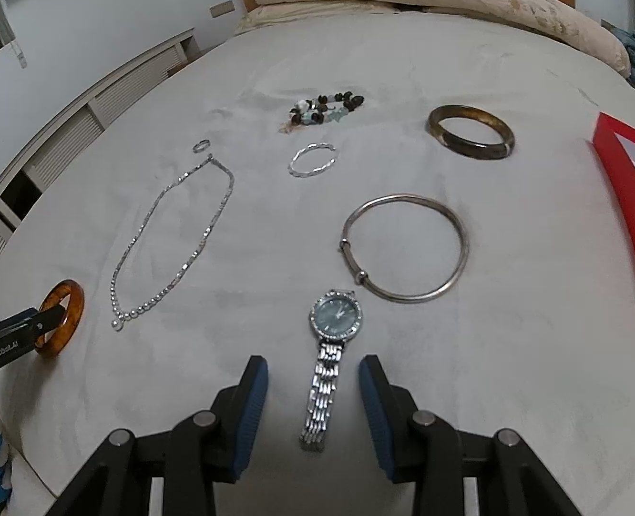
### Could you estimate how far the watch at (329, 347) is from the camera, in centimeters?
12.4cm

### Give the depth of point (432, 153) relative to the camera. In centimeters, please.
19.4cm

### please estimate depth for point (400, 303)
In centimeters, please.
13.1cm

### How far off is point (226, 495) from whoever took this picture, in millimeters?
90mm

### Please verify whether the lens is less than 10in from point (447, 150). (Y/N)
Y

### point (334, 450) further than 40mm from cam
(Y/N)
Y

